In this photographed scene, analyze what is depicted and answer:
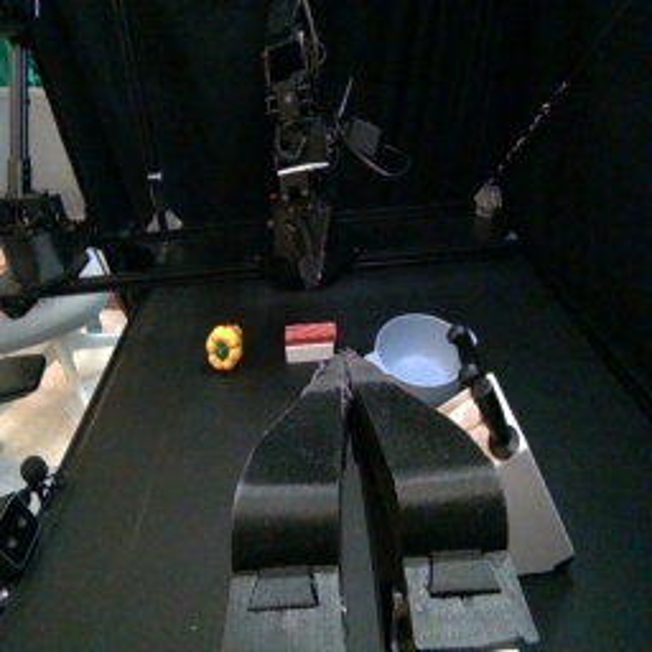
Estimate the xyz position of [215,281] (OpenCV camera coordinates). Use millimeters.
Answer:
(-221, -63, 784)

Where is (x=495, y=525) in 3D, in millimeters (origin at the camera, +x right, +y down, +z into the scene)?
(30, 27, 72)

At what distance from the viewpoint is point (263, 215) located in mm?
954

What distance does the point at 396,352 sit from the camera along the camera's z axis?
1.879 feet

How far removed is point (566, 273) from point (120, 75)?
922 mm

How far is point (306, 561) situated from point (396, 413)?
3.7cm

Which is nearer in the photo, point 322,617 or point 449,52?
point 322,617

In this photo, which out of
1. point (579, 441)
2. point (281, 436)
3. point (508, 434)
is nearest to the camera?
point (281, 436)

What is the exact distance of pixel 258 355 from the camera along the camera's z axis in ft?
2.044

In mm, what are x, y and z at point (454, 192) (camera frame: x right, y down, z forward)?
(307, -240, 969)

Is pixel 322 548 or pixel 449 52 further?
pixel 449 52

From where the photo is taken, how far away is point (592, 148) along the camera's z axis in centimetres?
64.2

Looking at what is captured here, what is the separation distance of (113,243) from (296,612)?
954 mm

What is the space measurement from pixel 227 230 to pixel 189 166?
0.440ft

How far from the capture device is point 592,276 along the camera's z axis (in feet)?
2.165

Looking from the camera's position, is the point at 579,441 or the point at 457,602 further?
the point at 579,441

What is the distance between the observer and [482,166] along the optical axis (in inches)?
36.90

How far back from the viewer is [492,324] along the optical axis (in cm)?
65.9

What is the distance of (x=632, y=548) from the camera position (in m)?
0.391

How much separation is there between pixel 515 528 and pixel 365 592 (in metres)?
0.143

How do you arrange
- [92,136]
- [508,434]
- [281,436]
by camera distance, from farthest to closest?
[92,136], [508,434], [281,436]

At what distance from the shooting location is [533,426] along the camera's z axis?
1.658 feet

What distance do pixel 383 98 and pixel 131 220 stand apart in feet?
2.058
